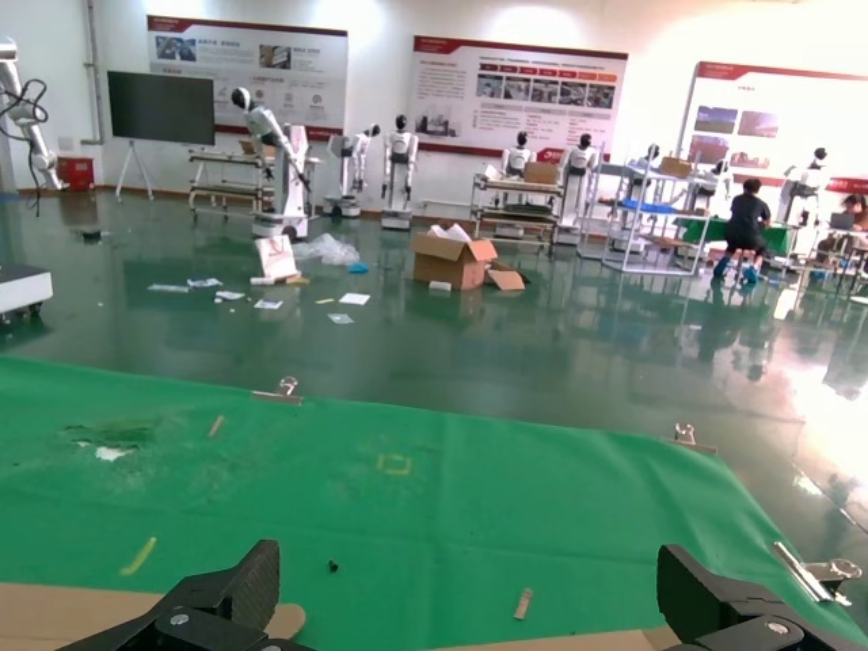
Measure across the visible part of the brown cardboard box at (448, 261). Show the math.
Real size ≈ 57.7 cm
Endpoints: (415, 258), (485, 266)
Size in the image = sqrt((485 - 415)^2 + (266 - 258)^2) = 70 px
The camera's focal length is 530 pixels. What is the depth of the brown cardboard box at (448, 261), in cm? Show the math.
Distance = focal length * real size / size in the image = 530 * 57.7 / 70 = 436.9 cm
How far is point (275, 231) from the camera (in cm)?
549.6
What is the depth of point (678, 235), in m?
5.572
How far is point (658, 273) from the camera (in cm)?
587.5
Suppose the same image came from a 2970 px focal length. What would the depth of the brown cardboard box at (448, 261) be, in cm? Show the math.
Distance = focal length * real size / size in the image = 2970 * 57.7 / 70 = 2448.1 cm
